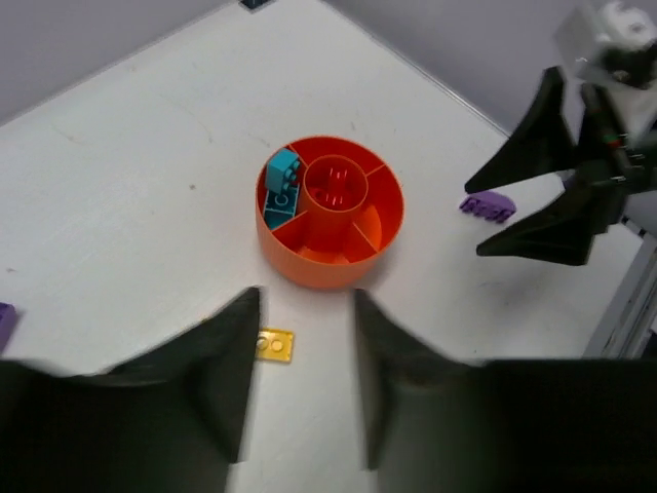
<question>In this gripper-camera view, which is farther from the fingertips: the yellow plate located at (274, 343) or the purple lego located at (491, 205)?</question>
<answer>the purple lego</answer>
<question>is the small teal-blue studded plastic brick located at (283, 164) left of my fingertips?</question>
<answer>yes</answer>
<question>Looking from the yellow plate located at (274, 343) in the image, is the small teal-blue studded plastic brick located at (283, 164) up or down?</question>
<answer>up</answer>
